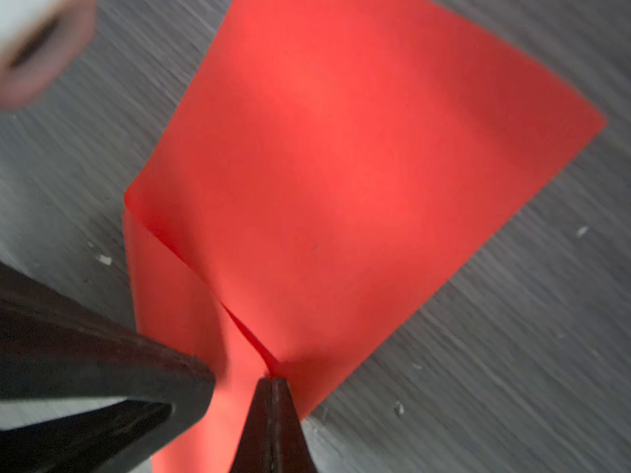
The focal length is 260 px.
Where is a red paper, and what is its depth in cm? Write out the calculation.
Location: (366, 132)
Endpoints: (179, 105), (462, 264)
Size in the image = sqrt((462 - 179)^2 + (264 - 105)^2) = 325 px
True size ≈ 10.2 cm
Depth = focal length * true size / size in the image = 260 * 10.2 / 325 = 8.2 cm
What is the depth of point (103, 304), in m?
0.109
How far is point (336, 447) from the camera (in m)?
0.094
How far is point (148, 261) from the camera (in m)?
0.100
